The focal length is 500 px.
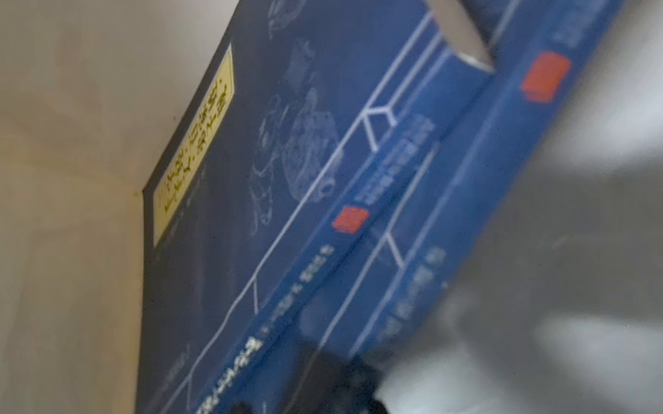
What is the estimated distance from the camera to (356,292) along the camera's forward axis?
0.10m

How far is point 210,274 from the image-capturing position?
0.15 m

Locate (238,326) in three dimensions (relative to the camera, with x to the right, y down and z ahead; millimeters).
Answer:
(-23, 27, 125)

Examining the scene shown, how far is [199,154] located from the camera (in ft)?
0.62

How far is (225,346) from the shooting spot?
129 millimetres

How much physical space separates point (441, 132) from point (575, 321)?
0.181ft

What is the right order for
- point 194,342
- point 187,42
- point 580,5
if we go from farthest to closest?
point 187,42, point 194,342, point 580,5

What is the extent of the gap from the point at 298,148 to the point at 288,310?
0.115ft

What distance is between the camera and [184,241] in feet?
0.60

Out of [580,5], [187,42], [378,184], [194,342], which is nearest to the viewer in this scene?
[580,5]

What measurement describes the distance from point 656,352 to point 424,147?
5.9cm

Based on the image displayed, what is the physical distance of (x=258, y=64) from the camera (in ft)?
0.49

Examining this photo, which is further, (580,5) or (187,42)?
(187,42)

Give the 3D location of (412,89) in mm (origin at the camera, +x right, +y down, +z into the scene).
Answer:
(14, -19, 84)

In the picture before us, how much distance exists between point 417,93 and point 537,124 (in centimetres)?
1.8

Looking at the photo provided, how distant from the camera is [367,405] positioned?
0.10m

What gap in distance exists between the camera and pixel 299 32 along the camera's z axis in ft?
0.43

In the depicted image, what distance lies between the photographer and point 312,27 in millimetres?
126

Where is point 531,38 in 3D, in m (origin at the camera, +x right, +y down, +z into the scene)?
(0.029, -0.023, 0.073)

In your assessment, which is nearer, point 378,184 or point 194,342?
point 378,184

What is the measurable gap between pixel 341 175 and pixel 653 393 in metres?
0.07
